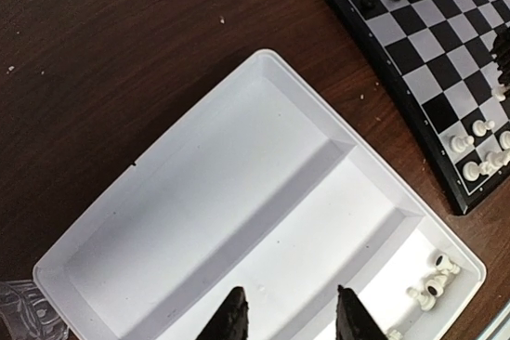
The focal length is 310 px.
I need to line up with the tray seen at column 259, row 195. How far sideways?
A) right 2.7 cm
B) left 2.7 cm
B
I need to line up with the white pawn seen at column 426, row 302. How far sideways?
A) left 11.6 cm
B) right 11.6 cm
B
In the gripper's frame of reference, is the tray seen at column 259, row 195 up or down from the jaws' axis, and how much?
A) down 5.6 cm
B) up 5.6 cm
A
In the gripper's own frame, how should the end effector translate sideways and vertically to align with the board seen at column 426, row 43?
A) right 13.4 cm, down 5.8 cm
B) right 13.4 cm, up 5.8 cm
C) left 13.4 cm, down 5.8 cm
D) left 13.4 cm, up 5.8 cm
B
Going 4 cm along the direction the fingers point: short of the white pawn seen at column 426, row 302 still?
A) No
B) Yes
B
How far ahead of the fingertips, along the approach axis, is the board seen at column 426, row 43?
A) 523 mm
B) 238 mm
B
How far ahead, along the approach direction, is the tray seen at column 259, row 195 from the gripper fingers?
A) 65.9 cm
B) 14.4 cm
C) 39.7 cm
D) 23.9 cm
B
